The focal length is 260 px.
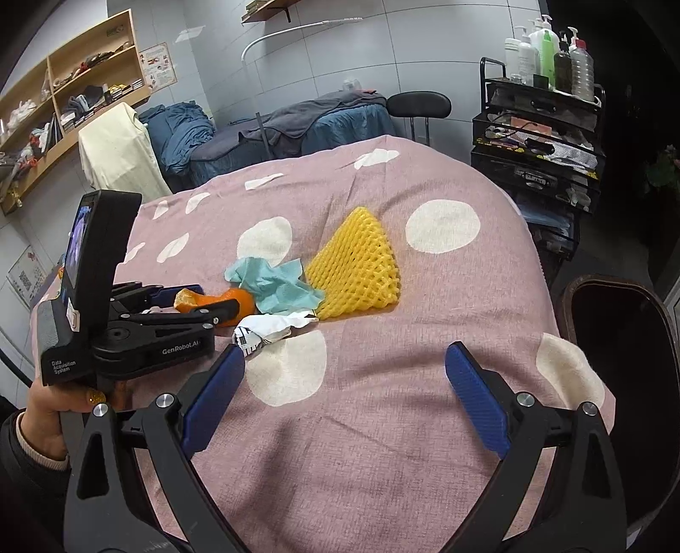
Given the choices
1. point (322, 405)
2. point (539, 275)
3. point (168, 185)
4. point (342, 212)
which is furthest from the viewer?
point (168, 185)

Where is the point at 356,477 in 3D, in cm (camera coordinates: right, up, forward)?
(0.5, -9.0, 9.1)

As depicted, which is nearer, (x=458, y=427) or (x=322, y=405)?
(x=458, y=427)

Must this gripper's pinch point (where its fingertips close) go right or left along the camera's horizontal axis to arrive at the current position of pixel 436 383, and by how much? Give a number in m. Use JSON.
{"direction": "right", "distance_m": 0.045}

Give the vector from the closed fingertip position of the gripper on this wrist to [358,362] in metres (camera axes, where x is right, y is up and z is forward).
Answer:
(0.007, -0.015, 0.020)

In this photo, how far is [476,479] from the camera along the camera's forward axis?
78 mm

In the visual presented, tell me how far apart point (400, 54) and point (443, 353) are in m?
1.393

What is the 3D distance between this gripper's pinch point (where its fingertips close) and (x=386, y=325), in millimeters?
35

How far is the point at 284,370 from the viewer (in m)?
0.175

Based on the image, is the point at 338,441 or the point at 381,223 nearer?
the point at 338,441

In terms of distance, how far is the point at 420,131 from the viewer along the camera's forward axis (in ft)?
3.664

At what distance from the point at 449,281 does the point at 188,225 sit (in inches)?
17.23

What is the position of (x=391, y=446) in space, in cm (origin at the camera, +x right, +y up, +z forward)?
(2.2, -7.9, 10.1)

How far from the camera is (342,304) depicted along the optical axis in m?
0.216

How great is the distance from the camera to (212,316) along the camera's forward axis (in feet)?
0.604

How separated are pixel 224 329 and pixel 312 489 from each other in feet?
0.571

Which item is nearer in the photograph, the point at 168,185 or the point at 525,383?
the point at 525,383

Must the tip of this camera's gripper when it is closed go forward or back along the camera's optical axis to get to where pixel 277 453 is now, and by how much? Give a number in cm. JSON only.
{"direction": "back", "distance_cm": 2.1}

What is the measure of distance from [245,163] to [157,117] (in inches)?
69.52

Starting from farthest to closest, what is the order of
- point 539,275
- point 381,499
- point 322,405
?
point 539,275 → point 322,405 → point 381,499

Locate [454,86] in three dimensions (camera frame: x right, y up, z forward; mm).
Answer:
(504, 862, 893)

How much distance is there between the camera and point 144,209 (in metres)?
0.624

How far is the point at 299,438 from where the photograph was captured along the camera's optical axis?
11.5cm

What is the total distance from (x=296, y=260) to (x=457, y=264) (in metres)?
0.164

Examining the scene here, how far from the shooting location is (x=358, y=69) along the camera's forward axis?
1.110 m

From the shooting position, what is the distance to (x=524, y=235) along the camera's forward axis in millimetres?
215

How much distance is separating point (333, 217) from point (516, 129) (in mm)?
487
